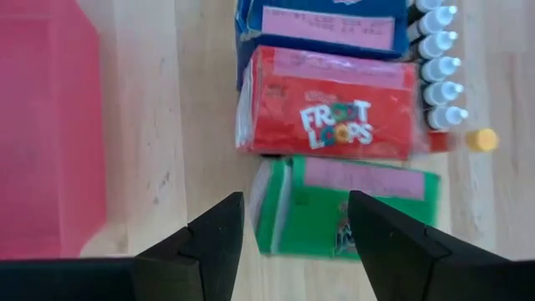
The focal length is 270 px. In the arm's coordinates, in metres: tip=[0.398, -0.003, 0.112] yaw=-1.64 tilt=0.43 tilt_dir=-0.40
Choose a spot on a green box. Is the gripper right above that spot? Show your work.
Green box: at (347, 218)
Spot straight below the gripper: (294, 200)
Error right in the image ≈ 0.021 m
Error up in the image ≈ -0.007 m
Image right, in the arm's axes = (cos(yaw), sin(yaw)) = (cos(-1.64), sin(-1.64)) = (-0.069, -0.998)
Image up, in the arm's axes = (-sin(yaw), cos(yaw)) = (0.998, -0.069)
Move = error right × image right + error up × image up = 0.021 × (-0.069, -0.998) + (-0.007) × (0.998, -0.069) = (-0.008, -0.020) m
Goal = tip + move = (0.398, -0.003) + (-0.008, -0.020) = (0.390, -0.023) m
Distance to move = √((-0.008)² + (-0.020)²) = 0.022 m
Lined up (within 0.02 m)? 0.022 ≥ 0.02, so no
